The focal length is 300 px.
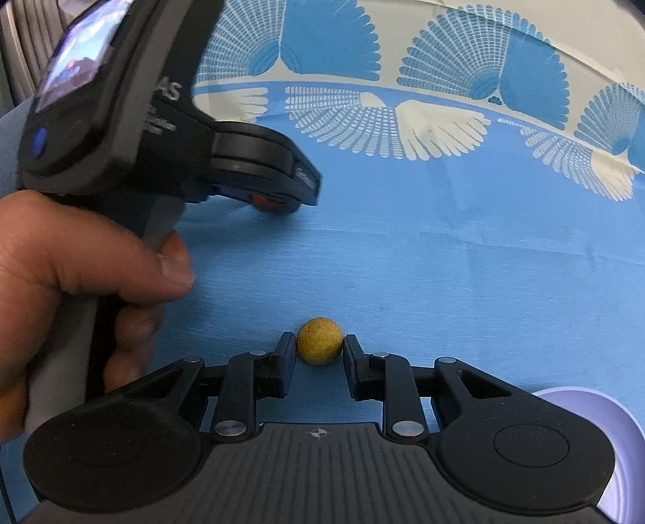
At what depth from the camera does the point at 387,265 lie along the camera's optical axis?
21.2 cm

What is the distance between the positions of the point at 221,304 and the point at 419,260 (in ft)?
0.471

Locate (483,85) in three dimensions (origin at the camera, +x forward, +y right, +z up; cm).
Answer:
(31.6, 23.0, 25.6)

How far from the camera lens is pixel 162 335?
0.188m

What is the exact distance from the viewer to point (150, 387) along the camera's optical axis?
0.241 ft

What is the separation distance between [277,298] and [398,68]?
343 millimetres

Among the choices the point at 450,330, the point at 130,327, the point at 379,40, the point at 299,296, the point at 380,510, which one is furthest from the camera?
the point at 379,40

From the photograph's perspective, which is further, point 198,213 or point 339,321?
point 198,213

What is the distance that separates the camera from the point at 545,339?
16.3cm

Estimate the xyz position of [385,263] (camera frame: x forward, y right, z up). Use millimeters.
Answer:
(214, 49, 5)

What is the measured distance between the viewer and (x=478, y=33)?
0.878 feet

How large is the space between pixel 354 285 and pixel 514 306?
0.387ft

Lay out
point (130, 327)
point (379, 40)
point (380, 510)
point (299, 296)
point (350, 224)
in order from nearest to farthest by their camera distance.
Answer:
point (380, 510) < point (130, 327) < point (299, 296) < point (350, 224) < point (379, 40)

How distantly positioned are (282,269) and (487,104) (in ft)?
1.226

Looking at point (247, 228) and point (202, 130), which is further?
point (247, 228)

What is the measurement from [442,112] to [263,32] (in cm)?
26.4

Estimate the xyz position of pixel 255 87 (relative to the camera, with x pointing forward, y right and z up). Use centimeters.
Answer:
(36.4, -8.7, 25.6)

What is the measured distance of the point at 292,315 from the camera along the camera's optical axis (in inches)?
7.61

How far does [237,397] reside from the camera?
0.070m

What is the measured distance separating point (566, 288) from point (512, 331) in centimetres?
7.5

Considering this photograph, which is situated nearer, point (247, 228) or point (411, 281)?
point (411, 281)

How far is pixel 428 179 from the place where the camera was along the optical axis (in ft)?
0.879

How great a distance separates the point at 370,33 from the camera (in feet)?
0.995
